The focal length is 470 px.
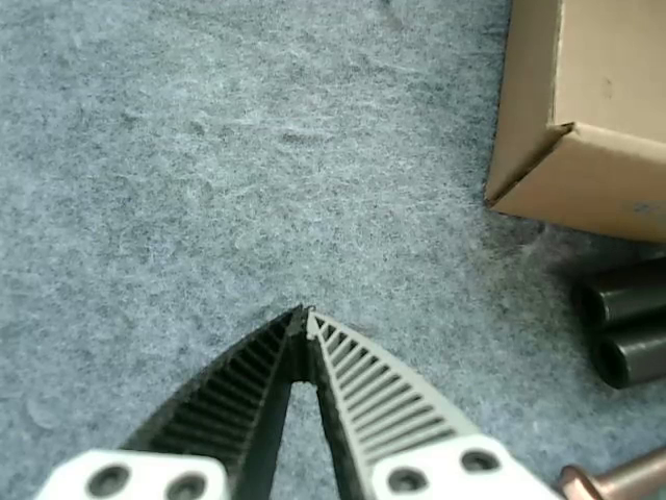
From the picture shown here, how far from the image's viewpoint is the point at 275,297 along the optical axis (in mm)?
158

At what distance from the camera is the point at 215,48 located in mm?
185

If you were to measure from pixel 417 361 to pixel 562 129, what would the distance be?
0.08 m

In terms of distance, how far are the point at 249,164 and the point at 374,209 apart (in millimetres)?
49

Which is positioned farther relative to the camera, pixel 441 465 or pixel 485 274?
pixel 485 274

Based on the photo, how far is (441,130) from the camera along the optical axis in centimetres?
17.5

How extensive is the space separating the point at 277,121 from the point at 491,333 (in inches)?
4.24

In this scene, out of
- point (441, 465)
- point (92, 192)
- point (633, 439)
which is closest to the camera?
point (441, 465)

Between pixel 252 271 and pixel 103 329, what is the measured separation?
52 mm

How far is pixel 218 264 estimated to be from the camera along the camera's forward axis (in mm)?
162

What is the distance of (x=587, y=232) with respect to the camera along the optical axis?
0.16m

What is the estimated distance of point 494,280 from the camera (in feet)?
0.52

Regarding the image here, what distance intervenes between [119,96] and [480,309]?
6.08 inches

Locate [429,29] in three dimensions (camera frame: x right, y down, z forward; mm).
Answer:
(38, -88, 187)

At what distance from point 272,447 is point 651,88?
0.13 m

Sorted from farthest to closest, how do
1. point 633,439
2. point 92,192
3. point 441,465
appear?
1. point 92,192
2. point 633,439
3. point 441,465

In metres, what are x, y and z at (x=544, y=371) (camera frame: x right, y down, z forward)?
(0.068, 0.039, 0.152)

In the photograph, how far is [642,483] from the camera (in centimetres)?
13.3

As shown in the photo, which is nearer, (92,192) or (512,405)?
(512,405)

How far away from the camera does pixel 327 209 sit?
0.548 feet

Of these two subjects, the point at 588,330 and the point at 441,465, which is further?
the point at 588,330

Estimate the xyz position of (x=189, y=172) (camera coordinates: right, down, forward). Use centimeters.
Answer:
(-5.2, -2.8, 17.1)

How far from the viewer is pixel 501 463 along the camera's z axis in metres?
0.07
